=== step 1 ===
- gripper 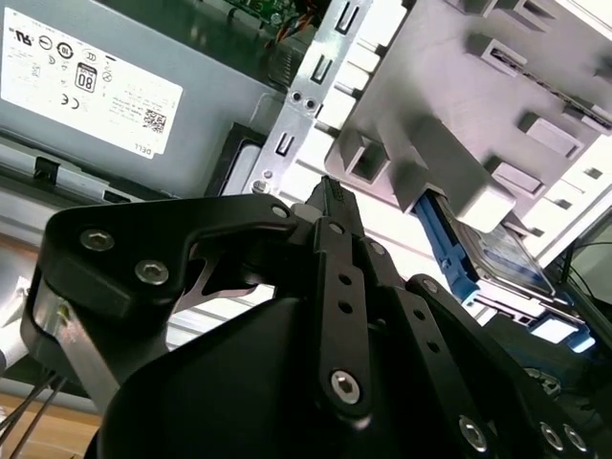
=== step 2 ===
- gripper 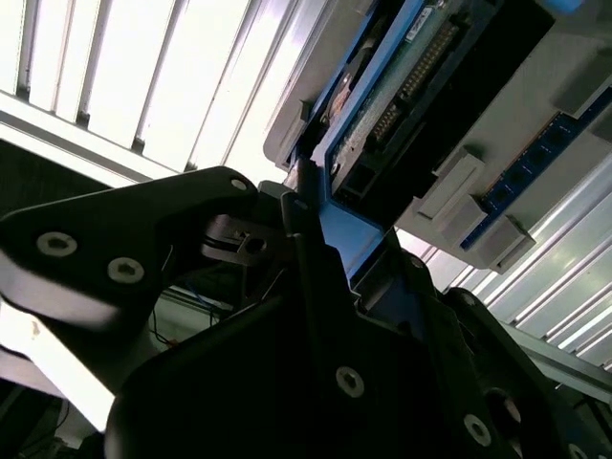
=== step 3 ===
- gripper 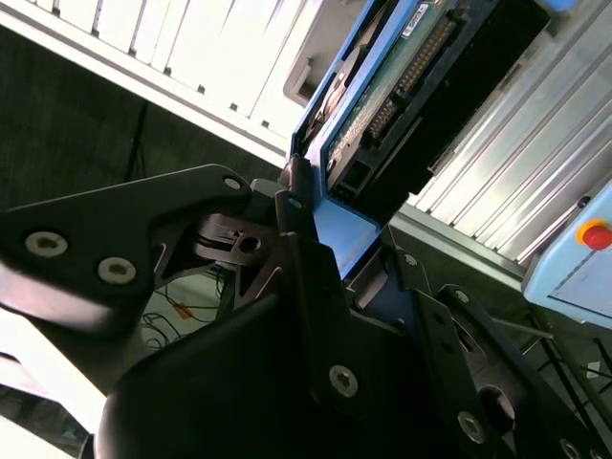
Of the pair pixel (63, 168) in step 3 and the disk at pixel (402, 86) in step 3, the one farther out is pixel (63, 168) in step 3.
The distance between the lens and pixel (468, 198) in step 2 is 0.271 m.
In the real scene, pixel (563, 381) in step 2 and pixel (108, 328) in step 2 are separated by 0.462 m, point to point.
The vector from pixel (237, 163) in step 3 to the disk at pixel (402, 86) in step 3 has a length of 1.256 m.
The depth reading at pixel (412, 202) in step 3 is 0.486 m.
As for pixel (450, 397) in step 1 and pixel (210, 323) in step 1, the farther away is pixel (210, 323) in step 1.
